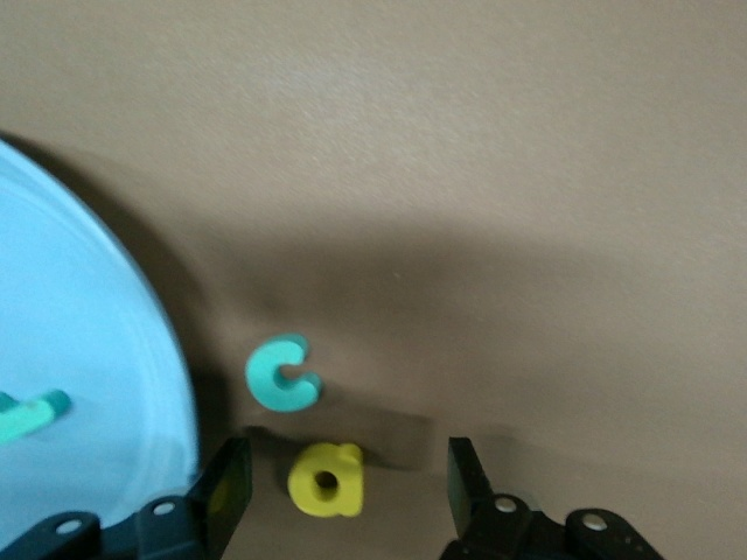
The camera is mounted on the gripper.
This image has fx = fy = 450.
Does hugging the right side of the frame give more or less clearance from the teal letter near column 29, row 415 than hugging the left side?
=> More.
Suppose the teal letter near column 29, row 415 and a cup placed at the exact middle of the image trade positions. Which way does the teal letter near column 29, row 415 travel, left or right?
=> Right.
